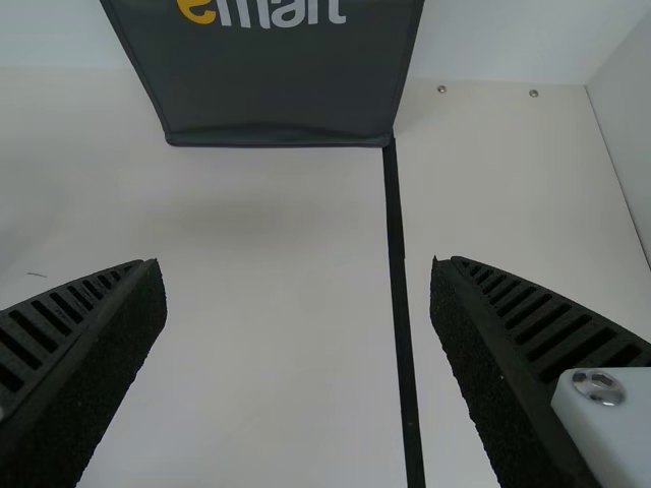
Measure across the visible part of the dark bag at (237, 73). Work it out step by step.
Physical size ~ 28.8 cm
Edges: (137, 73), (406, 73)
Apparent size = 406 - 137 = 269 px
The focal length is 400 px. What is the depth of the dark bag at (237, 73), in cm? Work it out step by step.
Depth = focal length * physical size / apparent size = 400 * 28.8 / 269 = 42.8 cm
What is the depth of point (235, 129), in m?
0.502
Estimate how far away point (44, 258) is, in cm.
45.0
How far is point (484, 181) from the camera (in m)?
0.522
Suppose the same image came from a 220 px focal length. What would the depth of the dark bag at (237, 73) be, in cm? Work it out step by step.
Depth = focal length * physical size / apparent size = 220 * 28.8 / 269 = 23.6 cm
